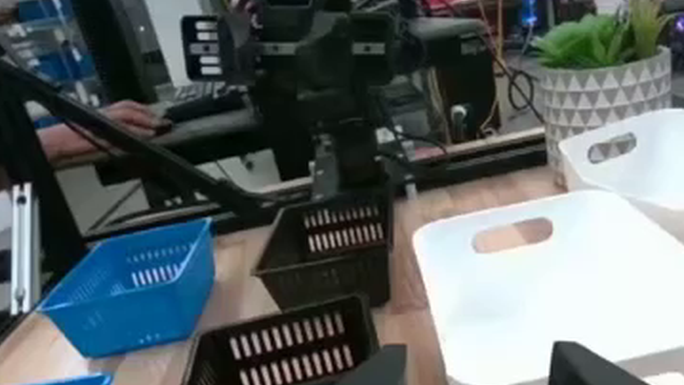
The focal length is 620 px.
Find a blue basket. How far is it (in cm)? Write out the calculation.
Position in the image: (124, 305)
Opposite edges: (43, 311), (214, 274)
Apparent size = sqrt((214 - 43)^2 + (311 - 274)^2) = 175 px
Actual size: about 14.9 cm
Depth = focal length * actual size / apparent size = 620 * 14.9 / 175 = 52.8 cm
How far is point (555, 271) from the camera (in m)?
0.427
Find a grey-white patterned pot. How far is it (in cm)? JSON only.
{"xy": [595, 98], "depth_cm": 60.2}
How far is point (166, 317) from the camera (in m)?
0.522
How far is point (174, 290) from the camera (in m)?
0.511
